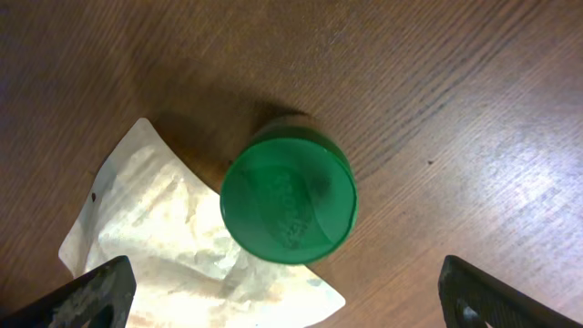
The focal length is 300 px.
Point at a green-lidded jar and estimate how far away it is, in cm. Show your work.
Pixel: (287, 200)
Opposite edges: (219, 202), (357, 198)
Size in pixels = √((357 - 219)² + (202 - 198)²) = 138 px
True size ≈ 6.5 cm
Distance from the camera = focal length × true size / size in pixels = 300 × 6.5 / 138 = 14.1 cm
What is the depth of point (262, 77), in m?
0.204
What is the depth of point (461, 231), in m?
0.228
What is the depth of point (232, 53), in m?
0.201
